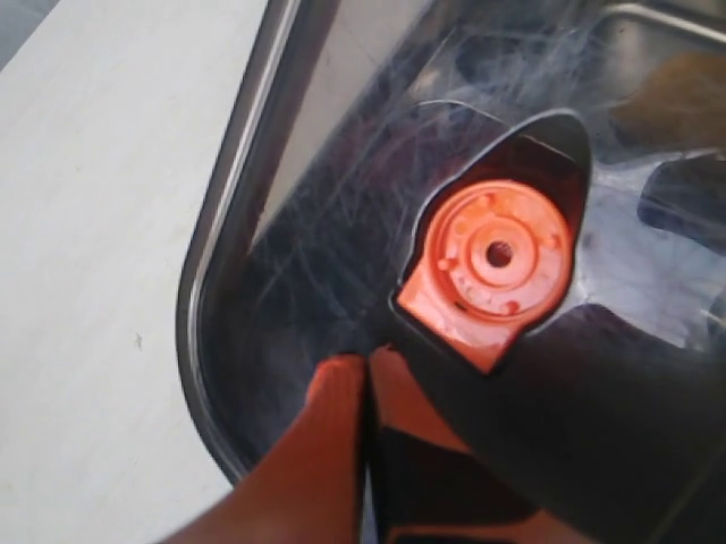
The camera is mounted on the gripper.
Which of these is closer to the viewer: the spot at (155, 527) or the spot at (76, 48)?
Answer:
The spot at (155, 527)
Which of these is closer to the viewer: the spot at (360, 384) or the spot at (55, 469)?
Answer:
The spot at (360, 384)
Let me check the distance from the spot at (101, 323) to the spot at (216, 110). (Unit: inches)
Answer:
Roughly 4.0 inches
